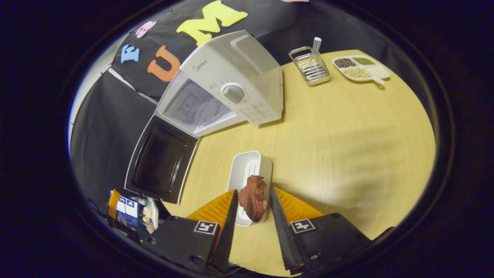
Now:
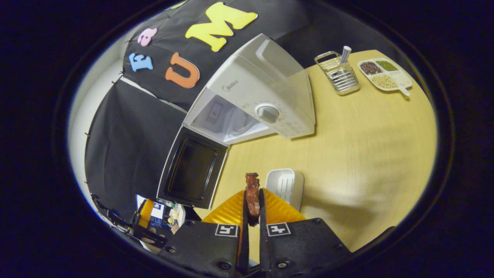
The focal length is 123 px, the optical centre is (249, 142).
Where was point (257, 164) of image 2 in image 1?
[224, 154]
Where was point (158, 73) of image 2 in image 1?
[142, 66]
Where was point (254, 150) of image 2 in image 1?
[222, 140]
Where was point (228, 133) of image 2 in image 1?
[199, 125]
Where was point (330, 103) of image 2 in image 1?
[299, 93]
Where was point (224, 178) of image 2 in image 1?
[192, 172]
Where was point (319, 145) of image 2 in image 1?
[287, 131]
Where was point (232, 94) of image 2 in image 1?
[201, 75]
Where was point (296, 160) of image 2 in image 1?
[263, 146]
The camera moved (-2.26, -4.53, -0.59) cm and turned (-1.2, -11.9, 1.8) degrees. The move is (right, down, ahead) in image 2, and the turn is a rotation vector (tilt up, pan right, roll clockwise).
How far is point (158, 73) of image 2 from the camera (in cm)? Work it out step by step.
In image 1: (142, 66)
Lens distortion: too large to triangulate
Depth ≈ 62.0 cm
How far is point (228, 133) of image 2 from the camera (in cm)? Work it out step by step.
In image 1: (199, 125)
Lens distortion: small
With the camera's turn undone = (199, 125) rotated by (1.2, 11.9, -1.8) degrees = (226, 125)
Disparity in y = 125 − 133 = -8 px, too small to triangulate
Depth ≈ 51.9 cm
